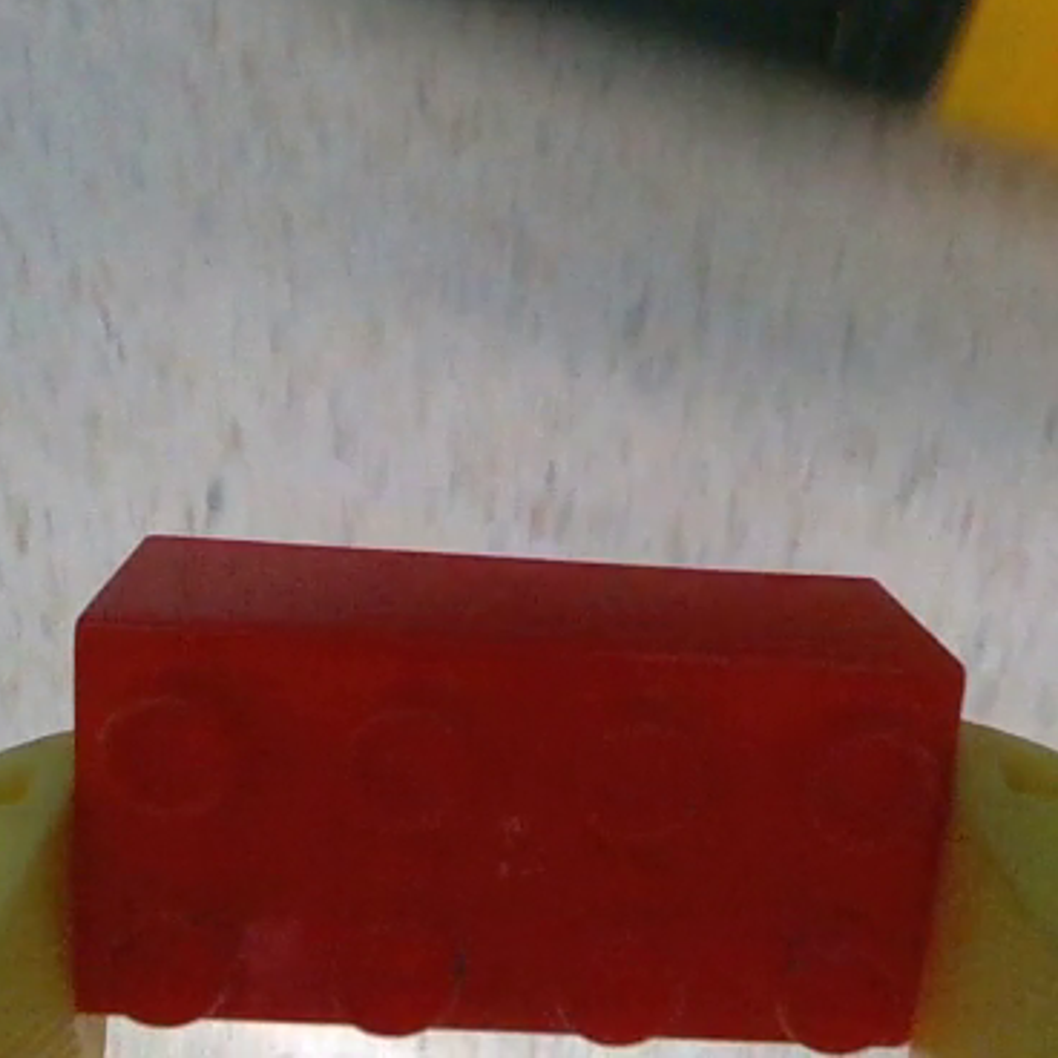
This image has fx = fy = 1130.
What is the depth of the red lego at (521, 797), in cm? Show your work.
Physical span ≈ 6.1 cm
Edge pixels: (75, 776), (945, 818)
Apparent span = √((945 − 75)² + (818 − 776)²) = 871 px
Distance from the camera = focal length × physical span / apparent span = 1130 × 6.1 / 871 = 7.9 cm
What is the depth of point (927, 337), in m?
0.194
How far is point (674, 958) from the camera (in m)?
0.085
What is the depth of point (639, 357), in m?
0.203
